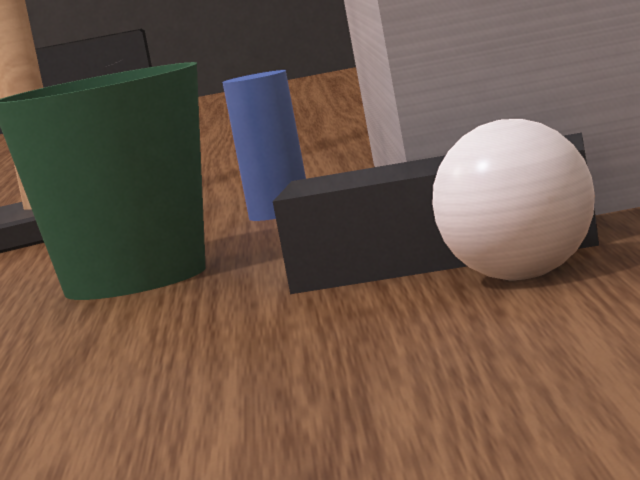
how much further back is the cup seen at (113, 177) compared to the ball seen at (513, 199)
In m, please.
0.136 metres
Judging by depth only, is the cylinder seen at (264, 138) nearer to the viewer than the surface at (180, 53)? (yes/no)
yes
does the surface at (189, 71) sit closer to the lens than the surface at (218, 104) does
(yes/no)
yes
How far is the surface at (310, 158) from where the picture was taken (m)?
1.141 metres
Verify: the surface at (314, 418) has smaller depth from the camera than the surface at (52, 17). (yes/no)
yes
